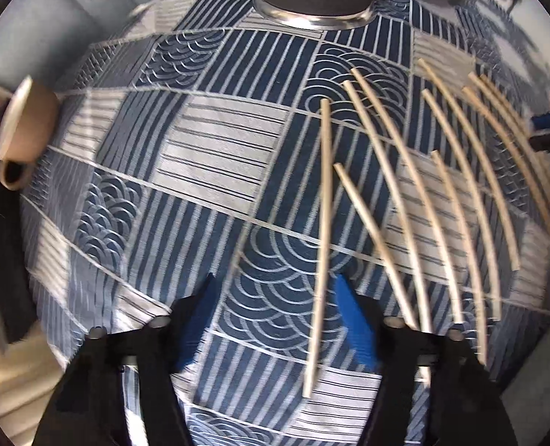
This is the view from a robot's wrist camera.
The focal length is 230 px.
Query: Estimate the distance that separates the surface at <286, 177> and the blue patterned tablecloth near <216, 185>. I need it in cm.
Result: 4.3cm
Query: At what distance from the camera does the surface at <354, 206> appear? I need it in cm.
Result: 12.9cm
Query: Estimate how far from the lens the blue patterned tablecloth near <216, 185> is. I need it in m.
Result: 0.134m
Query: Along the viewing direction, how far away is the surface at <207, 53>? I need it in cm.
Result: 14.2cm
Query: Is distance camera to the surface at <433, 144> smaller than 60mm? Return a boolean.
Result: false
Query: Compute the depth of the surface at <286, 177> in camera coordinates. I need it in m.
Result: 0.132m
